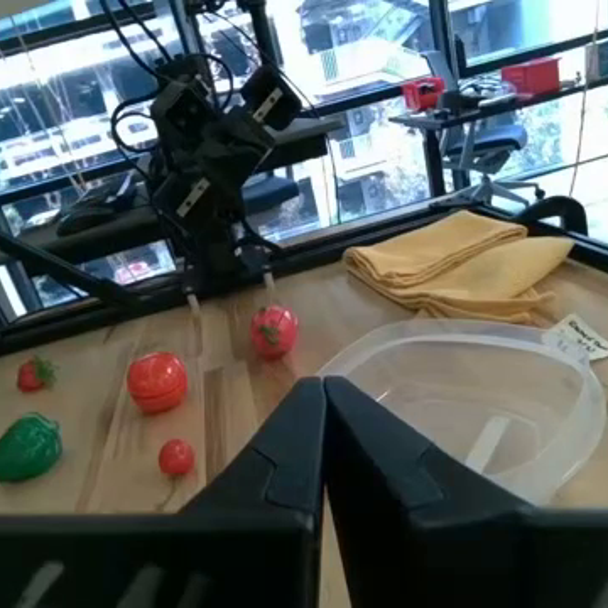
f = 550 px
<question>Should the gripper head right in the camera's view if it wants to get sideways closer to the green pepper at x=26, y=450?</question>
<answer>no</answer>
<question>Would a right-to-left scan of this photo reach the green pepper at x=26, y=450 before the tomato at x=274, y=323?</question>
<answer>no</answer>
